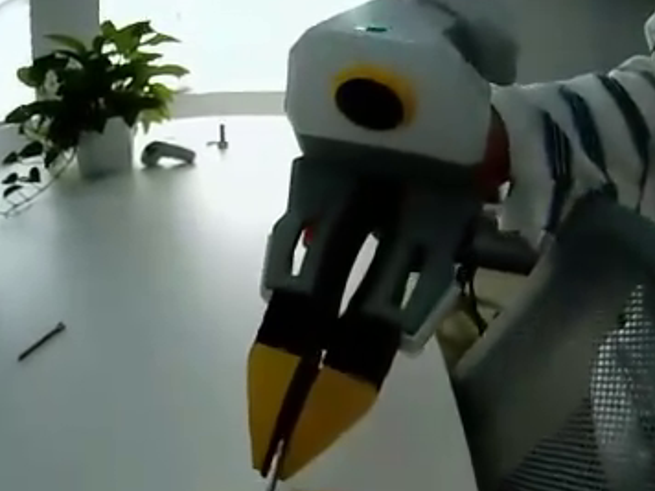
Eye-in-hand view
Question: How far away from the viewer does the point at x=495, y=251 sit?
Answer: 124.8cm.

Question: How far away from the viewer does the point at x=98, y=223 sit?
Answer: 47.7cm.

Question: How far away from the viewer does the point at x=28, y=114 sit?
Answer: 59.5cm.

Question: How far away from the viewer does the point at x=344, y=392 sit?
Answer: 12.7cm.

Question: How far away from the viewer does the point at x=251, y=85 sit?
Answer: 227.1cm.

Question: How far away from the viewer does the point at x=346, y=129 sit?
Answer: 13.4cm.

